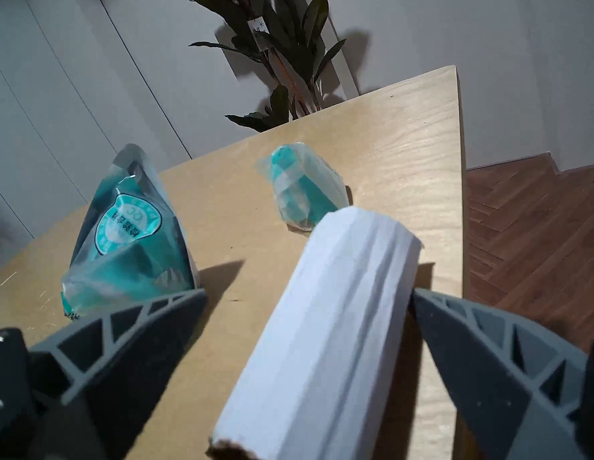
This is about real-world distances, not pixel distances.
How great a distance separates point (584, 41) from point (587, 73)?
0.121 m

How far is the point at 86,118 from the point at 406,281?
8.412 feet

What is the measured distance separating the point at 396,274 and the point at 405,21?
1.554 m

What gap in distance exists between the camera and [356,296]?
10.5 cm

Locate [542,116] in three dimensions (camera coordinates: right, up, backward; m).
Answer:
(1.095, 0.496, -1.280)

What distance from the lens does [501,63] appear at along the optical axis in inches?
48.35

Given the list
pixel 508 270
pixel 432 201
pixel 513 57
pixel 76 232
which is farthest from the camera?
pixel 513 57

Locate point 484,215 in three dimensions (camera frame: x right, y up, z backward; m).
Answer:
(0.752, 0.052, -1.250)

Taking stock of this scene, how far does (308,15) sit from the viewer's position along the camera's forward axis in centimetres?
119.6

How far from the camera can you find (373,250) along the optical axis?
0.378ft

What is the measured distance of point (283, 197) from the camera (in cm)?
19.8

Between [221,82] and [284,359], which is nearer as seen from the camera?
[284,359]

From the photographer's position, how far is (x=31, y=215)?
173.0 cm

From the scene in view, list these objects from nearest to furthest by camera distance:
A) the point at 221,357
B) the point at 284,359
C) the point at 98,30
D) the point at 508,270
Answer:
the point at 284,359 → the point at 221,357 → the point at 508,270 → the point at 98,30

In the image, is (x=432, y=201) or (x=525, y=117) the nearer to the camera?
(x=432, y=201)

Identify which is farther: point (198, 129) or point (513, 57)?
point (198, 129)

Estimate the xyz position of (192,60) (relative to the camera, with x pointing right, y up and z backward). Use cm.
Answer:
(-61.9, 98.5, -180.0)

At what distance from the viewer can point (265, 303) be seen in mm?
172

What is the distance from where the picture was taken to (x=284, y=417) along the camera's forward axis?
0.272ft

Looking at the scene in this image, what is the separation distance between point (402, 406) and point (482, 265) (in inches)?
44.75

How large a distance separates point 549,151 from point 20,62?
296.9 cm

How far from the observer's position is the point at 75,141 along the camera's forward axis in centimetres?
198.9

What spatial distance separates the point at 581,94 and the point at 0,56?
298.6cm
